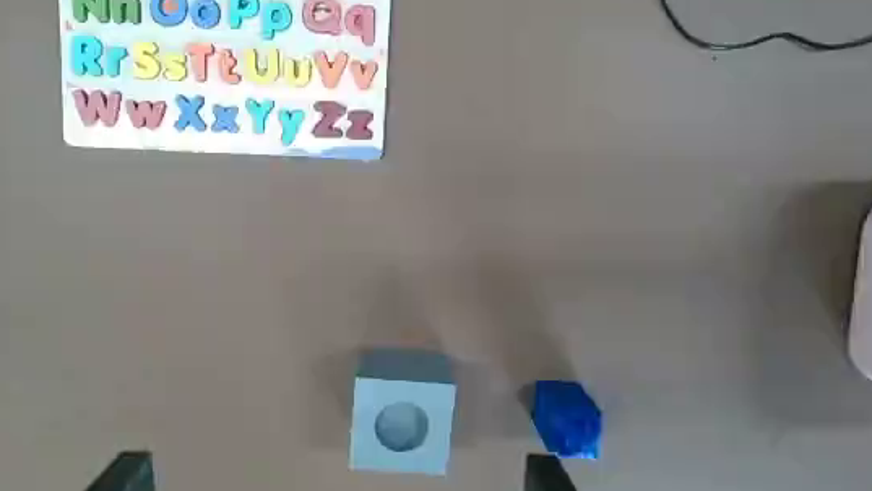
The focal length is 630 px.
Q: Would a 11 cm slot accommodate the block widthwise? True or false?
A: true
